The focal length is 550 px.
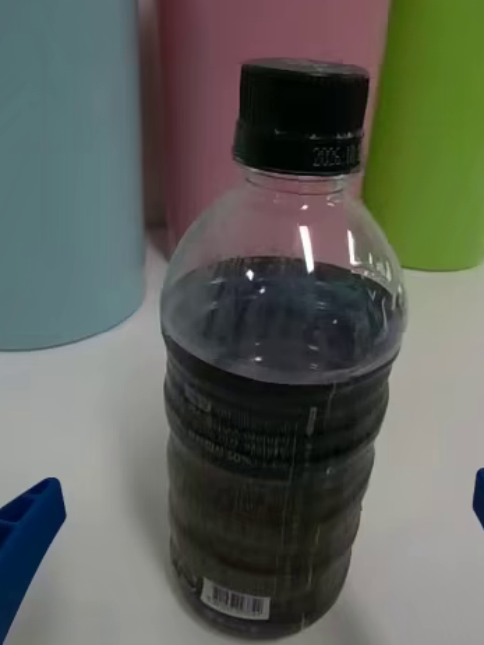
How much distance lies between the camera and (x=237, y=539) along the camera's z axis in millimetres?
162

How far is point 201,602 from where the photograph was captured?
18.7 centimetres

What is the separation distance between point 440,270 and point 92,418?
314mm

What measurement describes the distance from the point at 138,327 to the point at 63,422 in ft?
0.315

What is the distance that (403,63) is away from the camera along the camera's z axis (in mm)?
388

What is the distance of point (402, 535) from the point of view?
231 mm

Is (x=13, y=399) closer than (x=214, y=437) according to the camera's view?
No

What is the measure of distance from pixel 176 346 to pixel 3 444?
17.8 centimetres

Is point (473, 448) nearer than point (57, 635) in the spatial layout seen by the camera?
No

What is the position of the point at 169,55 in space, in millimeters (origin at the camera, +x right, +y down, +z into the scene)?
(-45, -168, 350)

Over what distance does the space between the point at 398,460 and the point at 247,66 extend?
0.211 meters

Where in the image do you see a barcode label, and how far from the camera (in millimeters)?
(237, 602), 177 millimeters

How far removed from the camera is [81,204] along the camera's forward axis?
314mm

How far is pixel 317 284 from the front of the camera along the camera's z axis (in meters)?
0.127

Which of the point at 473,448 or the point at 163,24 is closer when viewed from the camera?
the point at 473,448

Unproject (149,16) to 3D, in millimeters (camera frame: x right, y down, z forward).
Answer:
(-65, -218, 397)

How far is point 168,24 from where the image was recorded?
1.111 ft

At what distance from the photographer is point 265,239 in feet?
0.421
